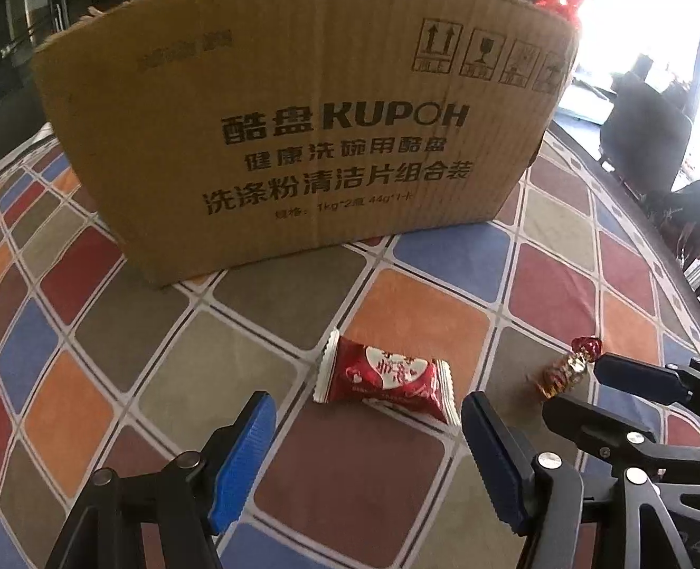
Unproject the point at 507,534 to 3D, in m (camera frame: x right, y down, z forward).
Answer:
(0.072, 0.116, 0.104)

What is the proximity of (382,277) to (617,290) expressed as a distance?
0.189m

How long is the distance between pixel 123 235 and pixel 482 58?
0.570 ft

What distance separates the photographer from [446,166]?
0.501 ft

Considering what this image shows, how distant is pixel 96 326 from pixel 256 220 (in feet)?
0.404

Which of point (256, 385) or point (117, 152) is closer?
point (117, 152)

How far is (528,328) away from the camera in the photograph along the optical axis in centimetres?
16.7

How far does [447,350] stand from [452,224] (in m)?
0.088

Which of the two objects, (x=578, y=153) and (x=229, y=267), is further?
(x=578, y=153)

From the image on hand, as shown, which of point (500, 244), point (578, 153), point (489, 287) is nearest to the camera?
point (489, 287)

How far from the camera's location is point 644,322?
0.571 feet

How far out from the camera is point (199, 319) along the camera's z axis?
6.32 inches

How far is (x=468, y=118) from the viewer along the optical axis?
12.8cm

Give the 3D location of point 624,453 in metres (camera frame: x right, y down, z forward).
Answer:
(0.094, 0.056, 0.070)

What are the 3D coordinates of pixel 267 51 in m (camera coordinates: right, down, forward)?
(-0.028, -0.076, 0.084)

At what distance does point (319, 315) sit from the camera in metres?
0.165

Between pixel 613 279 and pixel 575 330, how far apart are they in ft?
0.259

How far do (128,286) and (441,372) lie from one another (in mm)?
189

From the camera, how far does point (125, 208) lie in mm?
114

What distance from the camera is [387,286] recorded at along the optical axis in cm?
17.7

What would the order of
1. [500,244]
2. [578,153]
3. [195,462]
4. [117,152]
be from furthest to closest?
[578,153] > [500,244] > [117,152] > [195,462]

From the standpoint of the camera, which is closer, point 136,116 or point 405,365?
point 136,116

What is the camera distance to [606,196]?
0.261 meters
